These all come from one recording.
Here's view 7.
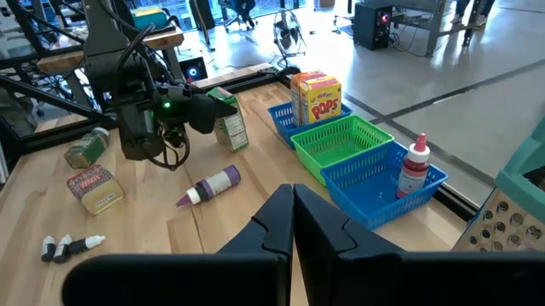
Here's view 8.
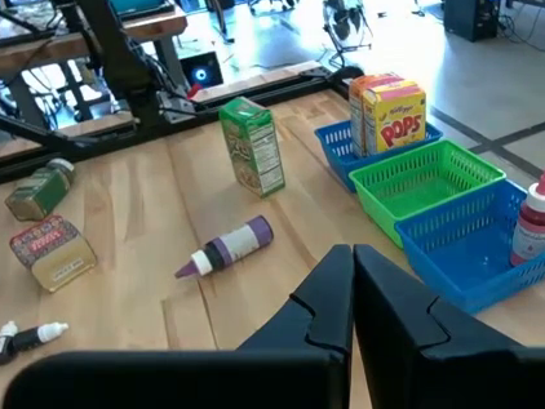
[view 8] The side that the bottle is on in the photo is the right.
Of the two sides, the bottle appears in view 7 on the right.
